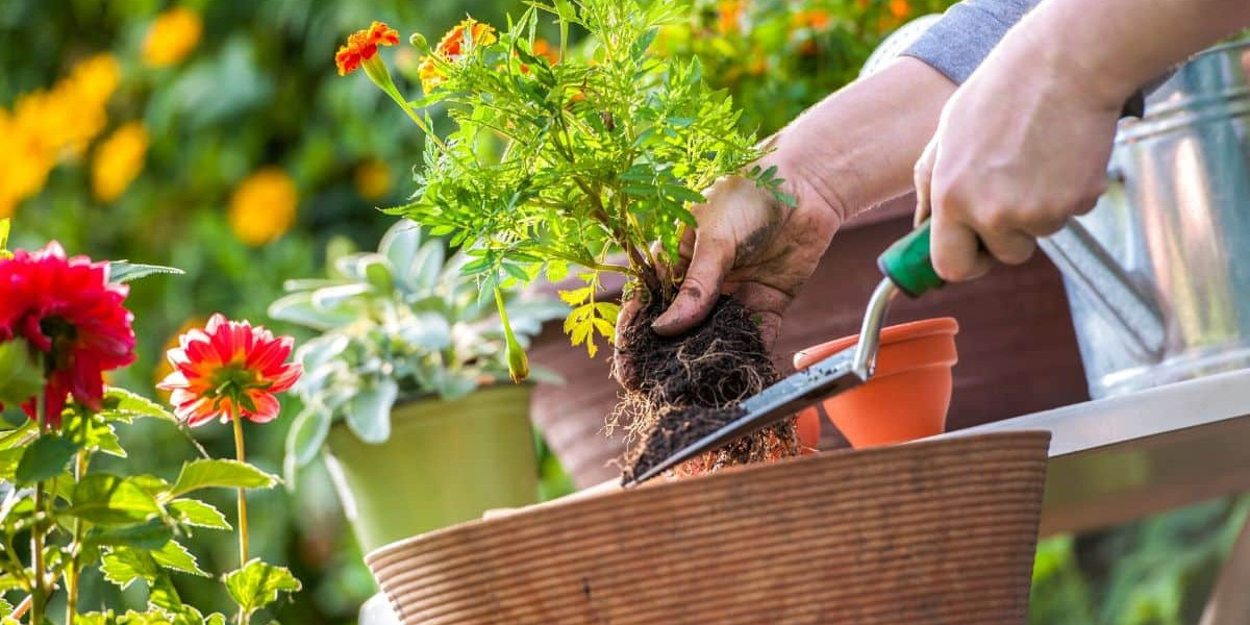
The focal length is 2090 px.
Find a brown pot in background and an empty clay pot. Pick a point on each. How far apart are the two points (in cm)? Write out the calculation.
Brown pot in background: pixel (831, 306), depth ≈ 149.3 cm
Empty clay pot: pixel (895, 383), depth ≈ 123.0 cm
Offset across the image ≈ 4.8 cm
Depth offset = 149.3 - 123.0 = 26.3 cm
Distance = √(offset across the image² + depth offset²) = √(4.8² + 26.3²) = 26.7 cm
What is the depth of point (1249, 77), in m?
1.35
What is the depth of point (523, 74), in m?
1.13
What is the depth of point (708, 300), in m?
1.21
